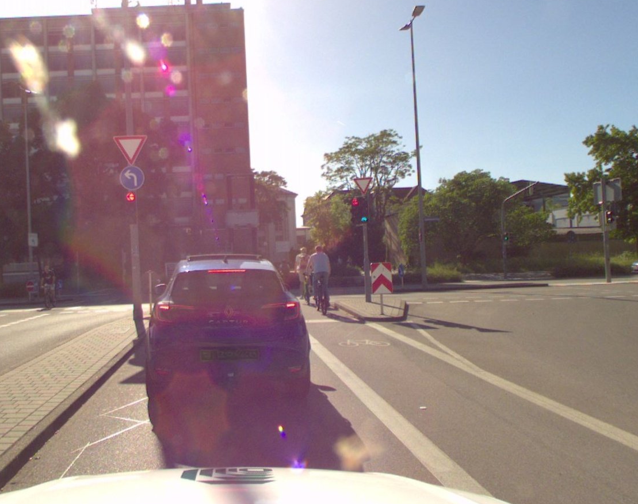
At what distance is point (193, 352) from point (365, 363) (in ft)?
10.9

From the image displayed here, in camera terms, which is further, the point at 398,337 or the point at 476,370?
the point at 398,337

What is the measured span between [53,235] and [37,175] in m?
6.17

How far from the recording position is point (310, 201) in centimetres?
8003

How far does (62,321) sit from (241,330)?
11.0 metres

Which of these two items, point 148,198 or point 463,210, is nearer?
point 463,210

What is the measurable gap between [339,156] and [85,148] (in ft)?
111

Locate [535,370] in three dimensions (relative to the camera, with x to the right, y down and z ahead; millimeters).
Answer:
(2712, 1534, 7912)

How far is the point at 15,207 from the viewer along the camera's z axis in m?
45.8

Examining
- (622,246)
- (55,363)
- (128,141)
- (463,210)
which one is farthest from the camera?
(622,246)

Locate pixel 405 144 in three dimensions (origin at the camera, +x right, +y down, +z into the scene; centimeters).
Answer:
(974, -1285, 7083)

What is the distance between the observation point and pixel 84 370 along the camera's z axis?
675cm

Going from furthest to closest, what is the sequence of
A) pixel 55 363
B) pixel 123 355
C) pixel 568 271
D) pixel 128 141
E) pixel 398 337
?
pixel 568 271 → pixel 128 141 → pixel 398 337 → pixel 123 355 → pixel 55 363

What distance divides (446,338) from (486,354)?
1710 mm

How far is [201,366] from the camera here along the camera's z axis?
221 inches

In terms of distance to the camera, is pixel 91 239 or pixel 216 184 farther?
pixel 216 184

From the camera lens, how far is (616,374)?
7.82m

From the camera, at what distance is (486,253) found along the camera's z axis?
5821cm

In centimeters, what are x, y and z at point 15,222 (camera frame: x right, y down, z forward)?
(-2758, -264, 4639)

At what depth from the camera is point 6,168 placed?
151 feet

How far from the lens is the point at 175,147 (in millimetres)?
54828

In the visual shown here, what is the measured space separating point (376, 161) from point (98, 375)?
6308cm

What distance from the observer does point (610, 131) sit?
1990 inches
